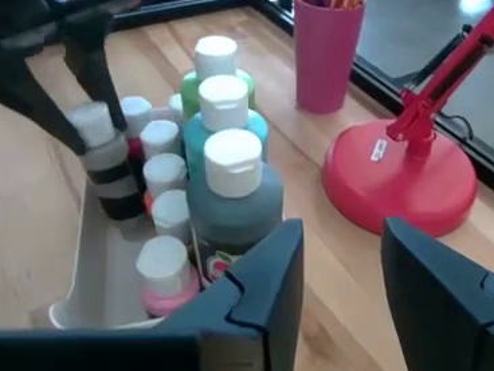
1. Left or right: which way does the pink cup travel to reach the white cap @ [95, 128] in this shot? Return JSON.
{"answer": "left"}
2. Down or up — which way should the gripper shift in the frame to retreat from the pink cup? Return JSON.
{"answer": "down"}
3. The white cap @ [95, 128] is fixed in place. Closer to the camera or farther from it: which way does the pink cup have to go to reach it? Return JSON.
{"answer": "closer"}
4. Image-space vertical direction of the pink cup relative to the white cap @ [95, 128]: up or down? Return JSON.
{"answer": "up"}
